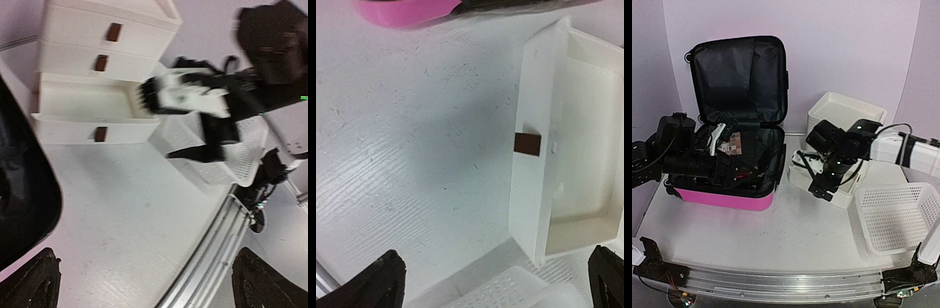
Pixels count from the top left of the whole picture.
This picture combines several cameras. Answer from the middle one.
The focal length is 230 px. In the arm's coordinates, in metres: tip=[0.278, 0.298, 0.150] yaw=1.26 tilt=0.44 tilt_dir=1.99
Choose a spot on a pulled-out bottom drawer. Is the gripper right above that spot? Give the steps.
Pulled-out bottom drawer: pixel (580, 137)
Where the gripper would land: (448, 173)
Error right in the picture ≈ 0.174 m
Error up in the picture ≈ 0.034 m
Picture right, in the arm's axes = (cos(yaw), sin(yaw)) = (cos(1.26), sin(1.26)) = (0.306, 0.952)
Picture up, in the arm's axes = (-sin(yaw), cos(yaw)) = (-0.952, 0.306)
Move = error right × picture right + error up × picture up = 0.174 × (0.306, 0.952) + 0.034 × (-0.952, 0.306) = (0.021, 0.176) m
Goal = tip + move = (0.278, 0.298) + (0.021, 0.176) = (0.299, 0.474) m
Distance to move = √(0.021² + 0.176²) = 0.177 m
Lined up (within 0.02 m)? 0.177 ≥ 0.02, so no
